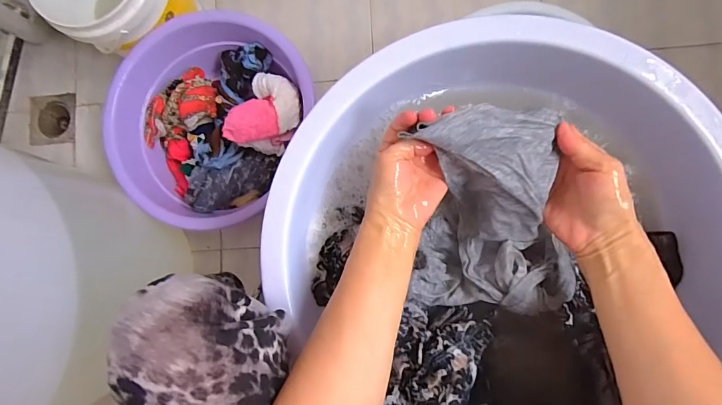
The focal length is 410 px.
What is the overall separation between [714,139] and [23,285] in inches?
25.30

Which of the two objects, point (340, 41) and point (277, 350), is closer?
point (277, 350)

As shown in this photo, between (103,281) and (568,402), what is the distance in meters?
0.539

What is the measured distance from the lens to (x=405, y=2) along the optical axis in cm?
74.9

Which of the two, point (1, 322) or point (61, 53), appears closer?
point (1, 322)

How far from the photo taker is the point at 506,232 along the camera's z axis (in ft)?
1.244

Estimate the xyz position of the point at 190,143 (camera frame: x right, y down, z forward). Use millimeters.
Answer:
(-300, -104, 726)

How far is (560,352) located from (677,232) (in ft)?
0.543

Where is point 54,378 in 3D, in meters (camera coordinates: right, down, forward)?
(-0.331, 0.191, 0.447)

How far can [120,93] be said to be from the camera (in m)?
0.678

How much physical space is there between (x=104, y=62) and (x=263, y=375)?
812mm

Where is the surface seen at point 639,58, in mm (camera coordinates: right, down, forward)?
(247, -127, 365)

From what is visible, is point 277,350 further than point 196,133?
No

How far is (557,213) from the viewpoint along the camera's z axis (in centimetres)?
35.7

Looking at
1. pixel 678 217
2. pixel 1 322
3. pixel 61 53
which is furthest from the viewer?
pixel 61 53

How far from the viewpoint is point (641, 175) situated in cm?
42.5

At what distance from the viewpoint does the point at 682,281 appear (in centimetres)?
40.5

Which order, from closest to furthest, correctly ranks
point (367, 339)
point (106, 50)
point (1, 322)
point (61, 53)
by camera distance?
point (367, 339) → point (1, 322) → point (106, 50) → point (61, 53)

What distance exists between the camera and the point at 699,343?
288 mm

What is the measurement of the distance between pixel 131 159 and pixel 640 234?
0.716 metres

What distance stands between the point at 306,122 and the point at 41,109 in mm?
716

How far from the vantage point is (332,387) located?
29.7cm

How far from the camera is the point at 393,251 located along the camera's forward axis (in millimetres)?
354
